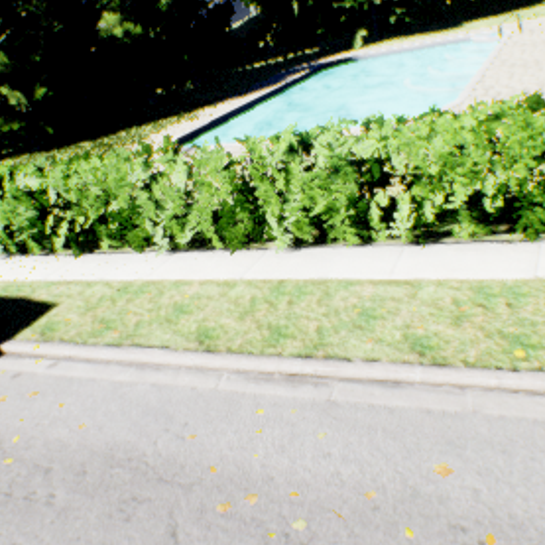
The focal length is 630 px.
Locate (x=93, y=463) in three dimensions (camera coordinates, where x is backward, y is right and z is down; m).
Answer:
(-6.16, -1.75, 1.85)

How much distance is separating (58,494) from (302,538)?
7.93 ft

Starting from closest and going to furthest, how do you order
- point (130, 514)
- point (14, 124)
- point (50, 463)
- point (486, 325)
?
point (130, 514) < point (50, 463) < point (486, 325) < point (14, 124)

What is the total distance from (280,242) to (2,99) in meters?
22.4

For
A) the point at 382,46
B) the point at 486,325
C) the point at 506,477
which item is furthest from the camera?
the point at 382,46

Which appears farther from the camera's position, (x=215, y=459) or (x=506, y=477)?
(x=215, y=459)

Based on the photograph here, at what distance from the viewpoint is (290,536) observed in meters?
4.86

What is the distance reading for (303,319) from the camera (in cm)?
775

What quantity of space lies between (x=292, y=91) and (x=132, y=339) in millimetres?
25607

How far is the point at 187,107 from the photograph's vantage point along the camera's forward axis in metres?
30.5

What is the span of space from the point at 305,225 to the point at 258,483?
4.87 metres

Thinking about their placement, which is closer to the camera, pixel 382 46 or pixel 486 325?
pixel 486 325

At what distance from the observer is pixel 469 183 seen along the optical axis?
851 centimetres

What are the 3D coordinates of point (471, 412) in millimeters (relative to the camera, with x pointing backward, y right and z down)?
(-5766, 1774, 1243)

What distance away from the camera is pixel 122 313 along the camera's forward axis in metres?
9.02

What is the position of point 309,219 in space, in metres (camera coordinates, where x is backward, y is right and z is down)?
(-9.64, 0.56, -0.83)

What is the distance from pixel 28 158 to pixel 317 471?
23.7m

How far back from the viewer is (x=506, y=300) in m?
7.20

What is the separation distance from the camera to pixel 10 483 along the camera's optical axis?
20.1 feet

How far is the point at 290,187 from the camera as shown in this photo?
379 inches

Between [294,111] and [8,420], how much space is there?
2679 cm

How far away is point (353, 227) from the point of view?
9.58 meters

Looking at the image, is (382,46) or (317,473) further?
(382,46)
